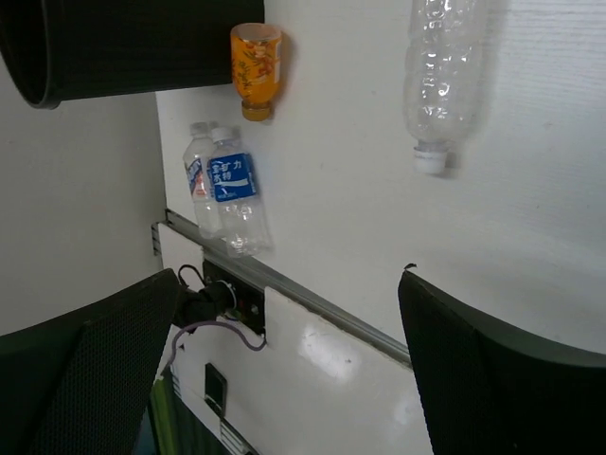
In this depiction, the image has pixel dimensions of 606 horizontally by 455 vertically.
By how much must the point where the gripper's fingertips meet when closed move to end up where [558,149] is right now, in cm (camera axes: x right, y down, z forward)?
(22.6, -8.9, 16.7)

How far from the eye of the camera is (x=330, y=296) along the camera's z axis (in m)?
0.564

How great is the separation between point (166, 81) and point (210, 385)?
2.532 ft

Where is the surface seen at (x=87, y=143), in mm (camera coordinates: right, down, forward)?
(-450, -187, 767)

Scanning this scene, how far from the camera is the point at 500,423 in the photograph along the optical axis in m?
0.072

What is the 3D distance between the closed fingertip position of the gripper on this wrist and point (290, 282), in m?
0.480

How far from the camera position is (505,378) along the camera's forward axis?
2.76 inches

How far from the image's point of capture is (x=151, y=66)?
1.400ft

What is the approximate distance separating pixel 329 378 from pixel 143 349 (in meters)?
0.546

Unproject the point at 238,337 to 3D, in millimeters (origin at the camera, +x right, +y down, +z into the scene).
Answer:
(-139, 224, 794)

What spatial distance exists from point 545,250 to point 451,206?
0.098m

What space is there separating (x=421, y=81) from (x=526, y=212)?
0.166m

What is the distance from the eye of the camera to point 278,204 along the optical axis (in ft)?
1.934

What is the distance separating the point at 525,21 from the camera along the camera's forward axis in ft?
1.010

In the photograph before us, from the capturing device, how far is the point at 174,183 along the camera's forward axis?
0.807 metres

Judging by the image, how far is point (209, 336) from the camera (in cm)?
89.2

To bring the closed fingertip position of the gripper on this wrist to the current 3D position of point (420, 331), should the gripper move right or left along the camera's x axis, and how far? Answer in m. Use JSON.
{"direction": "right", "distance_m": 0.044}

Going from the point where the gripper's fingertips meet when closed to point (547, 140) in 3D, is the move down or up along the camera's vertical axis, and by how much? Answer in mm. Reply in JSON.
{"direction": "up", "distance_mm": 97}

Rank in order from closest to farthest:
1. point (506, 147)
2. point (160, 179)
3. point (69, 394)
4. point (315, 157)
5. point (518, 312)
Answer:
1. point (69, 394)
2. point (506, 147)
3. point (518, 312)
4. point (315, 157)
5. point (160, 179)

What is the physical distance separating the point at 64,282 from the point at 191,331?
356 millimetres

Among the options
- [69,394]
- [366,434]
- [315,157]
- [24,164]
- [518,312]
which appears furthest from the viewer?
[24,164]

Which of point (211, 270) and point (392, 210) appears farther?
point (211, 270)

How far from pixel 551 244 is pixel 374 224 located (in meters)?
0.194

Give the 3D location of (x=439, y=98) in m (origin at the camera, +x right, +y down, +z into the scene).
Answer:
(0.138, -0.136, 0.372)

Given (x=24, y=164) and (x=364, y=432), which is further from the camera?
(x=24, y=164)

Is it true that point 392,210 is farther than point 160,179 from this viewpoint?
No

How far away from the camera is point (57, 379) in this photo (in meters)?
0.076
